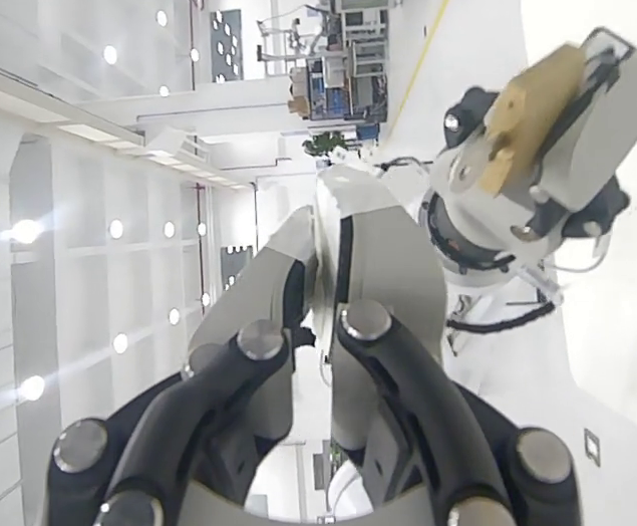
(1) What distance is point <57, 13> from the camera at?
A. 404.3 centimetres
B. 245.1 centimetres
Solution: A
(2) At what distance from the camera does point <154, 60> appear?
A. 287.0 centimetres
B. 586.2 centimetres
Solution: B
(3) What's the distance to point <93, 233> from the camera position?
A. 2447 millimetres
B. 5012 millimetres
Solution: B
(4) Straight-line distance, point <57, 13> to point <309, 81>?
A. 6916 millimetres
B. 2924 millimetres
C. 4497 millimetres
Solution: B
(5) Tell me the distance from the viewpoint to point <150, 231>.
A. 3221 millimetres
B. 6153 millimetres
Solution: B
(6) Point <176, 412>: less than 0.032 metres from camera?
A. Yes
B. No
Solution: B
